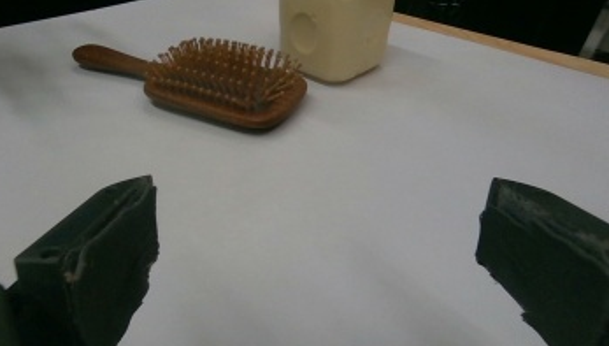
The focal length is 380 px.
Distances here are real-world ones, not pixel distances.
Distance from point (541, 57) to point (353, 43)?
=> 27.3 centimetres
What's the depth to point (541, 57)?
=> It's roughly 46.0 centimetres from the lens.
Please tell me the depth of point (508, 208) as seen from the camera.
=> Point (508, 208) sits about 8.2 centimetres away.
how far point (546, 120) from point (253, 160)
=> My estimate is 23.0 centimetres.
What's the extra depth of point (546, 120) beyond point (253, 160)?
=> 5.1 centimetres behind.
Could you estimate how far point (353, 43) is from the camera?
=> Close to 32.1 centimetres.
